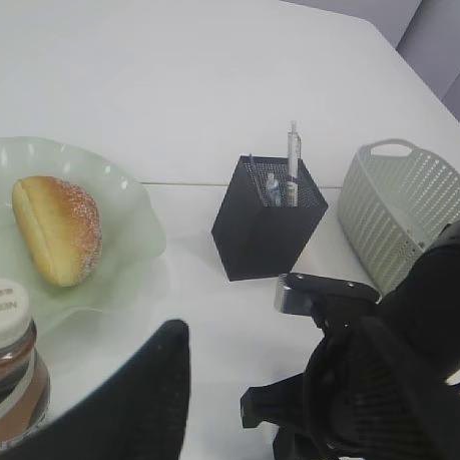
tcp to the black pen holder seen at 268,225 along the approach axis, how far 12.6 inches more.
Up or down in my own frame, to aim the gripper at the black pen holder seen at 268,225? Move the gripper down.
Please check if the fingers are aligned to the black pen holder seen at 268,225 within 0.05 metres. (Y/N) N
